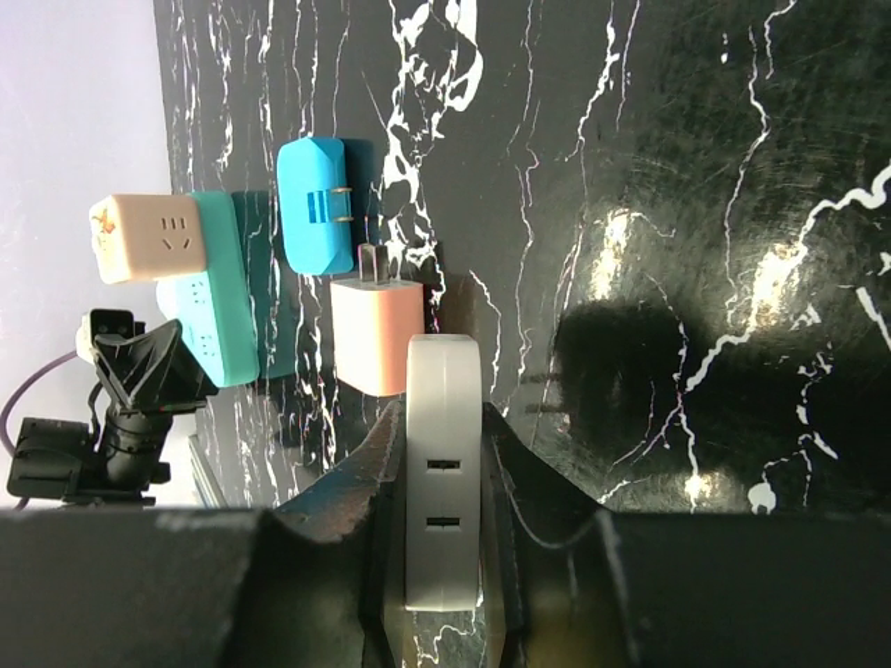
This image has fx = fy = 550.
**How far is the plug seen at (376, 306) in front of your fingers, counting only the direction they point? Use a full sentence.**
The forward offset of the plug seen at (376, 306) from the gripper's fingertips along the tool axis is 0.06 metres.

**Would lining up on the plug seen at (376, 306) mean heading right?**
no

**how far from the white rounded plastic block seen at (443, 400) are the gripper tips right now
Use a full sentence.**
Distance from the claw tips to the white rounded plastic block seen at (443, 400) is estimated at 0.03 metres.

